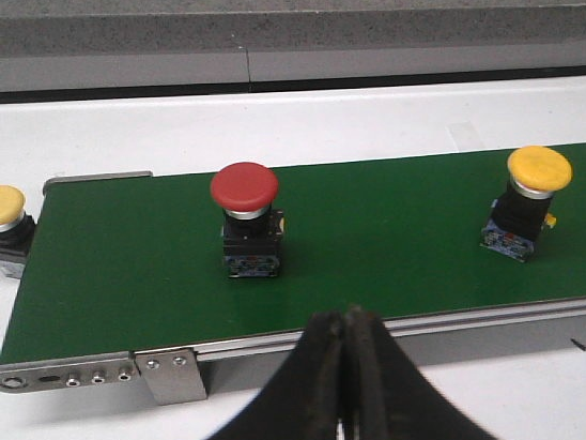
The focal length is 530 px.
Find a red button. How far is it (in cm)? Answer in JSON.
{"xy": [246, 186], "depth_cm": 30.3}
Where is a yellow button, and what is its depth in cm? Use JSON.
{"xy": [538, 167], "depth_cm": 32.7}
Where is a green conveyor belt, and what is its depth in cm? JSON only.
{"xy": [124, 274], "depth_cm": 34.6}
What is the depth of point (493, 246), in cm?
37.0
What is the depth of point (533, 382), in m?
0.385
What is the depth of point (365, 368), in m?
0.086
